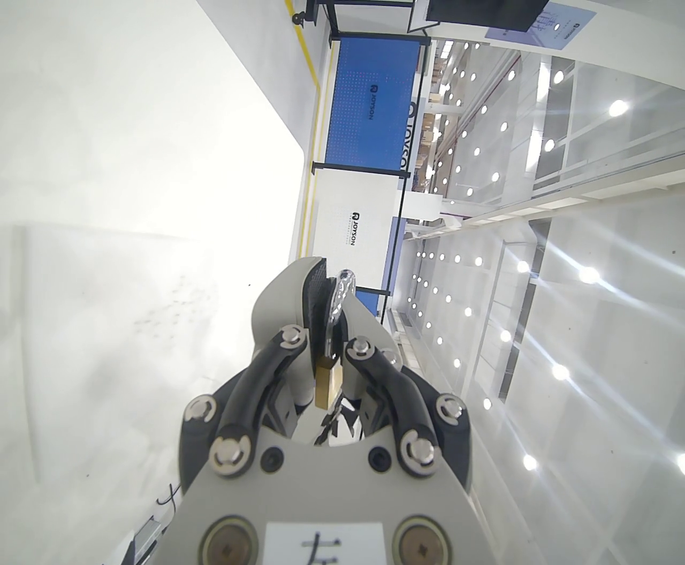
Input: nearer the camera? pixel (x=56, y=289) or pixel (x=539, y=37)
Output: pixel (x=56, y=289)
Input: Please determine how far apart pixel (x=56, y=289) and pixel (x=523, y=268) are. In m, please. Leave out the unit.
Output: 5.68
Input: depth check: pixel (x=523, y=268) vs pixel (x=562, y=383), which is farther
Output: pixel (x=523, y=268)
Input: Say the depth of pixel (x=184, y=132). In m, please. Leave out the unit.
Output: 0.26
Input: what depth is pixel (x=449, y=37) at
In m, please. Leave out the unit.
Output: 2.49
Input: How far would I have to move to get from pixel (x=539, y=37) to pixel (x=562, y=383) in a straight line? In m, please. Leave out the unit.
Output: 4.42
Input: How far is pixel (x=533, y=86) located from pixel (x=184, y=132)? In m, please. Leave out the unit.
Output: 6.22
